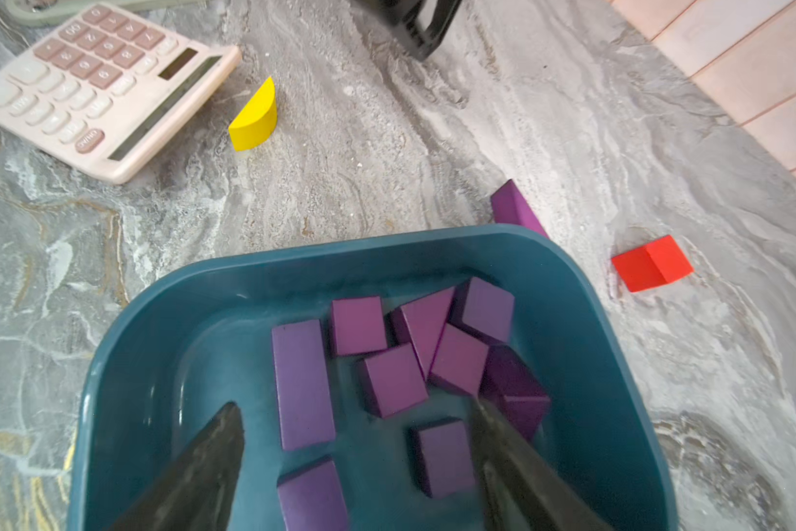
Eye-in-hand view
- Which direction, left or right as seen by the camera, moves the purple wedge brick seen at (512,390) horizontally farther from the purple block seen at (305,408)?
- Right.
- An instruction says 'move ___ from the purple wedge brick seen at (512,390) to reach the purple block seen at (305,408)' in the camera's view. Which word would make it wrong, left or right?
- Right.
